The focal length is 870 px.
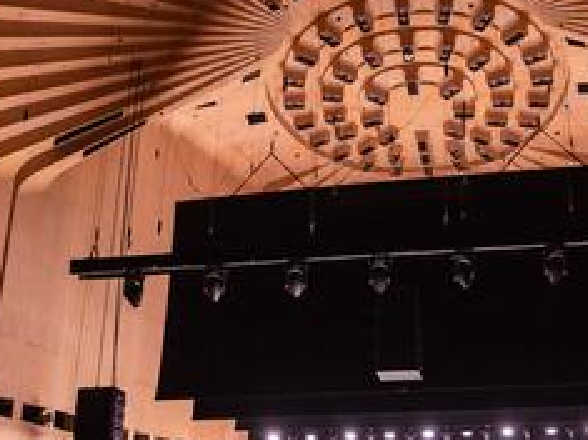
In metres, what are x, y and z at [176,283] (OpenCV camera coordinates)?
(-1.87, 1.05, 14.24)

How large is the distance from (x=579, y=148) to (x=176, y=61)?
1030cm

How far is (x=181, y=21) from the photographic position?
12270mm

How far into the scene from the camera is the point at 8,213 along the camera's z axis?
15.6 m

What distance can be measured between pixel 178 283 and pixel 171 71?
3368 millimetres

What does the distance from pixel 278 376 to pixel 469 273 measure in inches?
152

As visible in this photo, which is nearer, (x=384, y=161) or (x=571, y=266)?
(x=571, y=266)

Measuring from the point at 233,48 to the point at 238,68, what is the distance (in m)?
0.66

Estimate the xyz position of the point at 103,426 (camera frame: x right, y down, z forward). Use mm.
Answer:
(-2369, 2607, 11004)

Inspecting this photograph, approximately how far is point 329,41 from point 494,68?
9.21 feet

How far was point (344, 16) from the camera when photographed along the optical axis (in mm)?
13207

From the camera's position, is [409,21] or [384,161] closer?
[409,21]

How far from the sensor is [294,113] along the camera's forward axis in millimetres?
16017

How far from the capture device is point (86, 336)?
17.2 meters

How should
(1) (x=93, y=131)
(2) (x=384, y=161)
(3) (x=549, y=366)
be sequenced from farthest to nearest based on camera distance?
1. (2) (x=384, y=161)
2. (1) (x=93, y=131)
3. (3) (x=549, y=366)

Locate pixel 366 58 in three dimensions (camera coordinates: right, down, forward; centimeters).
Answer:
(117, -251, 1395)

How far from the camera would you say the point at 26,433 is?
1541 cm

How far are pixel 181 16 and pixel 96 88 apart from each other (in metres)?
1.97

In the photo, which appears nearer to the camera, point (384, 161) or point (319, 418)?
point (319, 418)

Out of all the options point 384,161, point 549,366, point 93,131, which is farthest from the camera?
point 384,161

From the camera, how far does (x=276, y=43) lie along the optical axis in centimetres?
1354

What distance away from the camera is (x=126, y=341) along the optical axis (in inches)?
726

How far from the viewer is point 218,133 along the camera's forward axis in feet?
63.7
